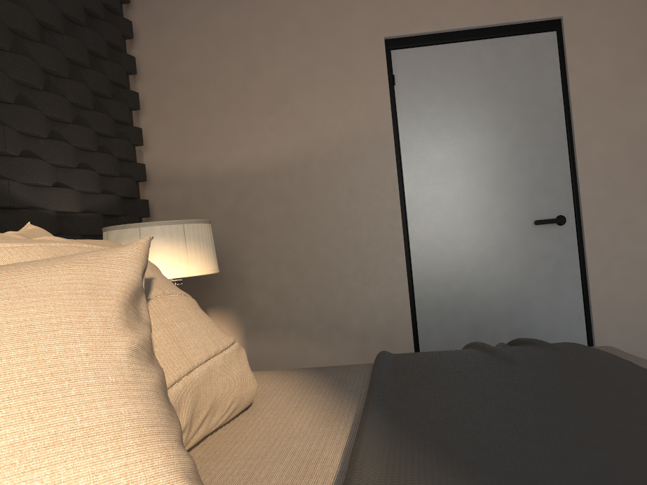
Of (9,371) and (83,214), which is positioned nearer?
(9,371)

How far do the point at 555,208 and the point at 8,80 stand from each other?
2691 millimetres

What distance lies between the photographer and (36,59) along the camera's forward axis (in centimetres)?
262

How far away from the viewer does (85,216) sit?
9.38 ft

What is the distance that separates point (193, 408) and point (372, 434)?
30cm

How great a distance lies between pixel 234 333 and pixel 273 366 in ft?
0.97

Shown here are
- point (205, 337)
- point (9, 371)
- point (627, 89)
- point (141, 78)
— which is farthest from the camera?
point (141, 78)

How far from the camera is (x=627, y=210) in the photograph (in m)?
3.26

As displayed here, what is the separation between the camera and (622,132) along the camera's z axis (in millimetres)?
3261

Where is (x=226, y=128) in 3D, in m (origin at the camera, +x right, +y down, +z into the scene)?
(-0.55, -0.66, 3.61)

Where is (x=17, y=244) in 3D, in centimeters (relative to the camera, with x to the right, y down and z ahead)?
(-49, 0, 103)

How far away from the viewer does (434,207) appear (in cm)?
348

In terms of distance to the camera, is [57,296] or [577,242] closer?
[57,296]

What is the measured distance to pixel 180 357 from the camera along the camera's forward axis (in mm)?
1043

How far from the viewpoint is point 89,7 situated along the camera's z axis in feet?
10.1

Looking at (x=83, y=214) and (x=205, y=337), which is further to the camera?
(x=83, y=214)

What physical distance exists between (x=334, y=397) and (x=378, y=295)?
2.15 metres

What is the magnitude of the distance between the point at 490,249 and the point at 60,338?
9.79ft

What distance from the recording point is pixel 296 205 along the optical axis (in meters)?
3.55

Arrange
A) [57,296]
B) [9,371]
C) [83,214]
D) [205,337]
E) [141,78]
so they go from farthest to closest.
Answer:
1. [141,78]
2. [83,214]
3. [205,337]
4. [57,296]
5. [9,371]

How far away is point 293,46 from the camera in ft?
11.6

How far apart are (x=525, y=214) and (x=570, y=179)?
1.05 ft

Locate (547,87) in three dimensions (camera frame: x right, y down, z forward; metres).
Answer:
(1.26, -0.87, 3.37)
